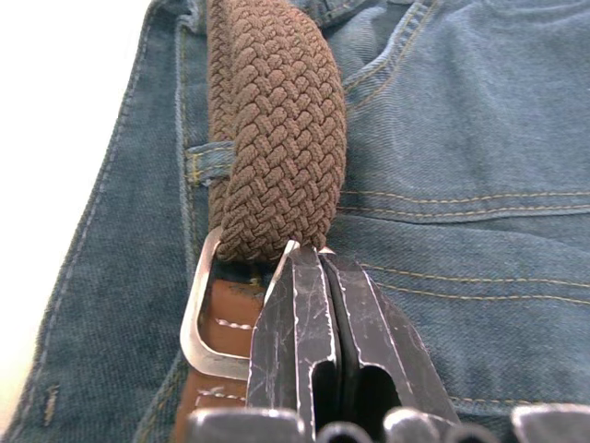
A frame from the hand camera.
Looking through the camera, the spot at 451,125 is about 150 millimetres away.
The scene depth at the spot at 19,410 is 89 millimetres.
Relative to the camera, the spot at 228,102 sits at a depth of 121 millimetres.
The spot at 154,302 and the spot at 436,187 are 104 millimetres apart.
From the lens, the spot at 39,91 is about 138 millimetres away.
Comparing the spot at 436,187 with the spot at 154,302, the nearer to the camera is the spot at 154,302.
The camera sees the spot at 110,180 at a depth of 123 millimetres.
